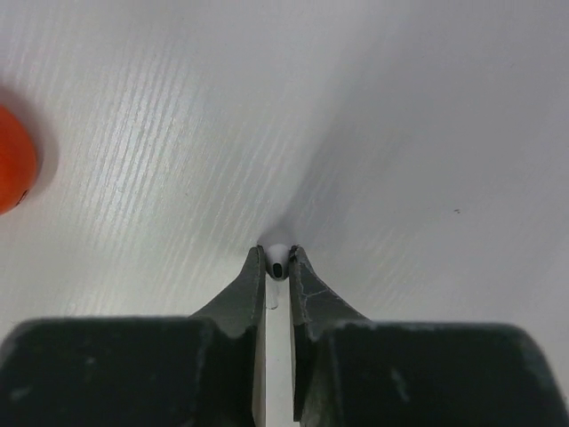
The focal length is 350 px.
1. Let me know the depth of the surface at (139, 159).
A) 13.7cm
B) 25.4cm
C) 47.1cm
A) 13.7cm
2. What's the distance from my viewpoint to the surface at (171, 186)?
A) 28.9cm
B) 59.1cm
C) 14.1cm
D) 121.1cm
C) 14.1cm
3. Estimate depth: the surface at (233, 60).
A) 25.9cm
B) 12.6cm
B) 12.6cm
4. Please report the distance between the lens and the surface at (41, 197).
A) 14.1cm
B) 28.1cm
A) 14.1cm
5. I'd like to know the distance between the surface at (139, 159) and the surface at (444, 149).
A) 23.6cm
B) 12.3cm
B) 12.3cm
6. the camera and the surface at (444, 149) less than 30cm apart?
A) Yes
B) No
A) Yes
